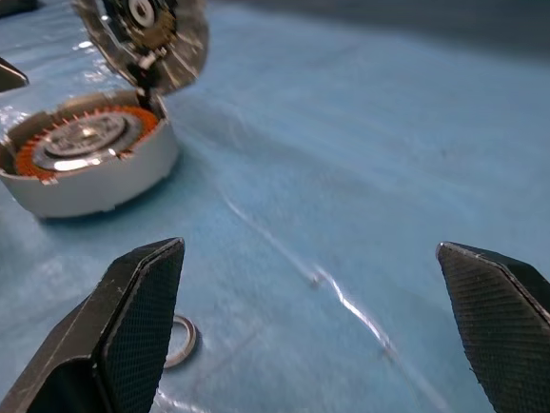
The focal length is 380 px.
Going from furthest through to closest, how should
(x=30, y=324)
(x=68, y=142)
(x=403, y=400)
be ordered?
(x=68, y=142)
(x=30, y=324)
(x=403, y=400)

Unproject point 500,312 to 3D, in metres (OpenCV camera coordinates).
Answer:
(0.046, 0.022, 0.076)

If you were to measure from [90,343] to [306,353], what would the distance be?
0.09m

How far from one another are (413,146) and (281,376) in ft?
0.49

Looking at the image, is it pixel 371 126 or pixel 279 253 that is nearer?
pixel 279 253

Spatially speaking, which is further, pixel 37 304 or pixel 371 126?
pixel 371 126

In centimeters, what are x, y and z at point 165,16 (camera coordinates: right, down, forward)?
(-5.8, -10.0, 19.6)

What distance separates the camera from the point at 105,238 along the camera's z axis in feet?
0.60

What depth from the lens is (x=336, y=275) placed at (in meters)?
0.15

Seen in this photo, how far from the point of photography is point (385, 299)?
5.59 inches

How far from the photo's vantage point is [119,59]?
221 mm

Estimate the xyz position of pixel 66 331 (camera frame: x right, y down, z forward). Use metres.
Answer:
(-0.035, 0.021, 0.061)

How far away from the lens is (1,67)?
0.20 meters

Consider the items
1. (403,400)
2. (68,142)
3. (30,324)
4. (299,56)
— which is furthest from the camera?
(299,56)

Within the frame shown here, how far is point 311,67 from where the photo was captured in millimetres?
324

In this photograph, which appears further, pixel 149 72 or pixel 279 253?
pixel 149 72

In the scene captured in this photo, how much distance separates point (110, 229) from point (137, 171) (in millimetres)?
33

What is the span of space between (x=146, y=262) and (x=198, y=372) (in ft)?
0.21

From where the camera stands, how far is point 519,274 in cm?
7.6

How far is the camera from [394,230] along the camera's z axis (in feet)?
0.55

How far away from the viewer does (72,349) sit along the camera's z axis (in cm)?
5.8

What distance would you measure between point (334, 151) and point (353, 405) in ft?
0.46

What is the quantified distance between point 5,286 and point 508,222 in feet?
0.75
